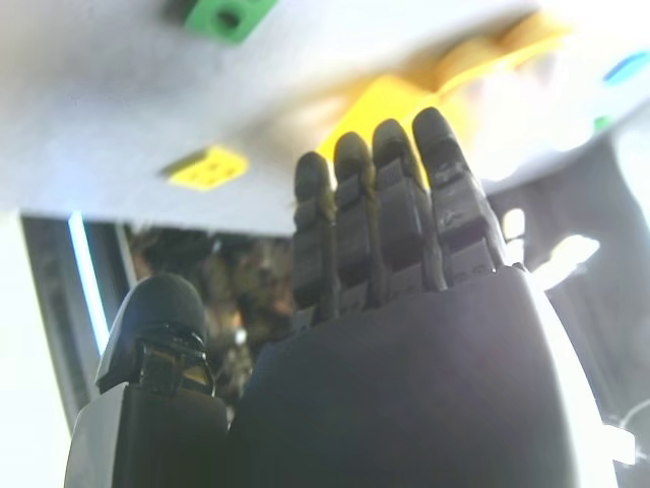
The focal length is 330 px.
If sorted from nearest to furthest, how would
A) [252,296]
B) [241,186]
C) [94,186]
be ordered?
[94,186], [241,186], [252,296]

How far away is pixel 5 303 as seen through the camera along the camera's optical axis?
1.092ft

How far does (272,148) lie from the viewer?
247 mm

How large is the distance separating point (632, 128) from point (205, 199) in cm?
56.9

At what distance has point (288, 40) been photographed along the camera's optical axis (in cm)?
15.6

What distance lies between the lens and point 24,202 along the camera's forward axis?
0.208m

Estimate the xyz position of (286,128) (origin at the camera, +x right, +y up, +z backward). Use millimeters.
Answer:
(-41, 89, -227)

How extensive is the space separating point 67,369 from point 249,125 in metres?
0.355

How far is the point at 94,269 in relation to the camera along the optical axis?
1.285ft

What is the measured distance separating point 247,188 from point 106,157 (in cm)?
11.7

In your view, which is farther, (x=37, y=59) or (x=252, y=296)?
(x=252, y=296)

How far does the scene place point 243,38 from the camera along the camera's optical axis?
138 millimetres

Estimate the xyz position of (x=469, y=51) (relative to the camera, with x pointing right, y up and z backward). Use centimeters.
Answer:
(7.0, 12.0, -19.2)

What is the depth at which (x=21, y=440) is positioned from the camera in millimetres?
325

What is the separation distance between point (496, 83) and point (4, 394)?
50.4 centimetres

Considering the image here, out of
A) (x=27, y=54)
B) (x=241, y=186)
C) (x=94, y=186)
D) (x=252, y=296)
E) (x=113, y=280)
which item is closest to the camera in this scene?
(x=27, y=54)

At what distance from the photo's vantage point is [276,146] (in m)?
0.246

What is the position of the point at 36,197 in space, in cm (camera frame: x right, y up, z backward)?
(-19.7, 3.9, -20.7)

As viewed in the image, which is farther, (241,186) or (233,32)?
(241,186)

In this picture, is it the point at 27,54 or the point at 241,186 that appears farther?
the point at 241,186

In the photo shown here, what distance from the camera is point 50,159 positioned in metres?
0.179

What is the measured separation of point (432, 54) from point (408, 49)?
0.063 ft

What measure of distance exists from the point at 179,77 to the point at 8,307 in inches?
13.78
